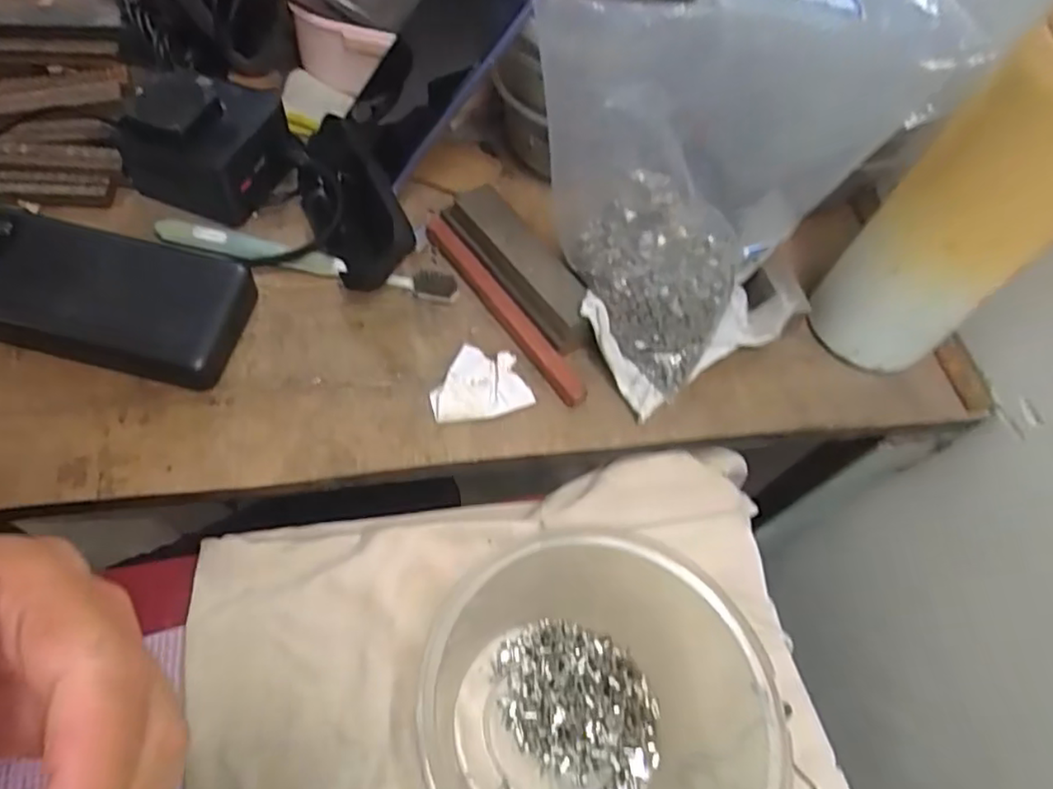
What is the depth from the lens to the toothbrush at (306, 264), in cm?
38.6
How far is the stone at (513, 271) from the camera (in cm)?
38.0
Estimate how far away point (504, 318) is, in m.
0.37
